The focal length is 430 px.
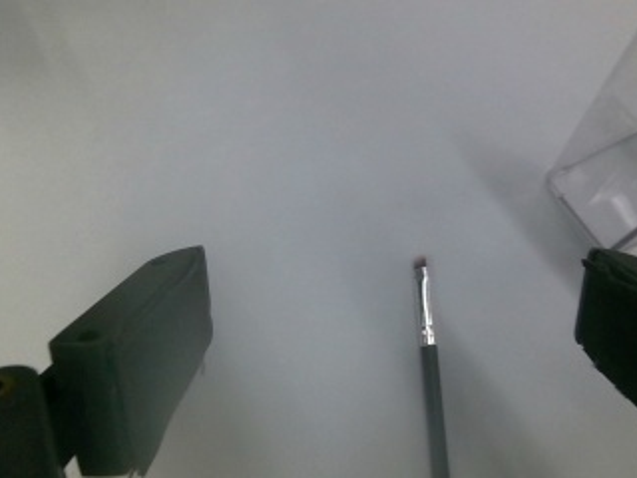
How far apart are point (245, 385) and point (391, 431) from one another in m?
0.055

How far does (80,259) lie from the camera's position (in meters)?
0.192

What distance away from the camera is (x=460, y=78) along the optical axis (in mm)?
209

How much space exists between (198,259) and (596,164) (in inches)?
5.60

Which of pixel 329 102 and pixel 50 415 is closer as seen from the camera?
pixel 50 415

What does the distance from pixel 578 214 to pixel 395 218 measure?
7.5cm

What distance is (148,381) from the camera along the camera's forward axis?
0.238 ft

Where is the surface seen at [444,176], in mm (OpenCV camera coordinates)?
(56, -28, 187)

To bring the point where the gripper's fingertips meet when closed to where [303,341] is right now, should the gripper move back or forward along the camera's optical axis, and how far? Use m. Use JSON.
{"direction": "forward", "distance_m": 0.054}

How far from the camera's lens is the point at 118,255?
19.1 centimetres

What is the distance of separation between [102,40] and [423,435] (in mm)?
258

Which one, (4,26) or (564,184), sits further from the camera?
(4,26)

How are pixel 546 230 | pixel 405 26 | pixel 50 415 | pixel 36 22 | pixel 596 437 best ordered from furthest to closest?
1. pixel 36 22
2. pixel 405 26
3. pixel 546 230
4. pixel 596 437
5. pixel 50 415

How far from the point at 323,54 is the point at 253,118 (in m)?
0.052

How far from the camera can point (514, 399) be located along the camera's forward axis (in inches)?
5.77

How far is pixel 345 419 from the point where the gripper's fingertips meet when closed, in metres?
0.070

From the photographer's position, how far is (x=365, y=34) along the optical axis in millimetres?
228

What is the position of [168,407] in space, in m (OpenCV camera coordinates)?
(-0.027, 0.030, 0.079)

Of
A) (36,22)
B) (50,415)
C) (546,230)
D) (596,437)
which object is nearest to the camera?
(50,415)

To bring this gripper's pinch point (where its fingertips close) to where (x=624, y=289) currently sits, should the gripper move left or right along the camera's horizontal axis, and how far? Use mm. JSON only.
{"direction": "right", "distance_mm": 39}

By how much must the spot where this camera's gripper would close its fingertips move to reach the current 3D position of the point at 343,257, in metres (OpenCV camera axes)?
(-0.008, 0.001, 0.066)

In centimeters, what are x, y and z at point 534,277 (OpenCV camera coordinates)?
(8.5, 1.5, 16.3)

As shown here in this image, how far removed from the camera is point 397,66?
21.7cm

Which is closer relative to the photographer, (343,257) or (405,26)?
(343,257)

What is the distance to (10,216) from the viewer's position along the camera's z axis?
206 millimetres

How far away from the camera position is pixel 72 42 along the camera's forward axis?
0.251m

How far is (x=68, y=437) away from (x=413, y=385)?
0.114 m
